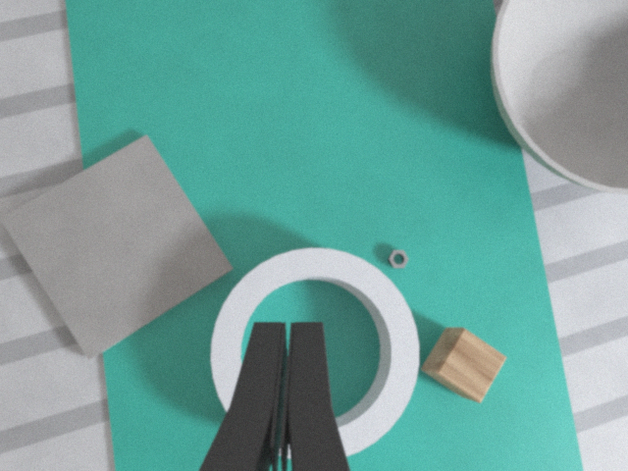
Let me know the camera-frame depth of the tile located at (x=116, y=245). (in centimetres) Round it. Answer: ~32 centimeters
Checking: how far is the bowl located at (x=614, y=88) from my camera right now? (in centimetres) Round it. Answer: ~37 centimeters
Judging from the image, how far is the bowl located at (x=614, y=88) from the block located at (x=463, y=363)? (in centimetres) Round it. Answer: ~20 centimeters
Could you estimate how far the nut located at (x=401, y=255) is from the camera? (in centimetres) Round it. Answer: ~34 centimeters
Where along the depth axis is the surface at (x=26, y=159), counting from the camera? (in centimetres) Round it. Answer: ~33 centimeters
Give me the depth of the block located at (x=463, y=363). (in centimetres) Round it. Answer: ~31 centimeters
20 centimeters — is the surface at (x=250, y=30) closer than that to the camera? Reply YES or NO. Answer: NO
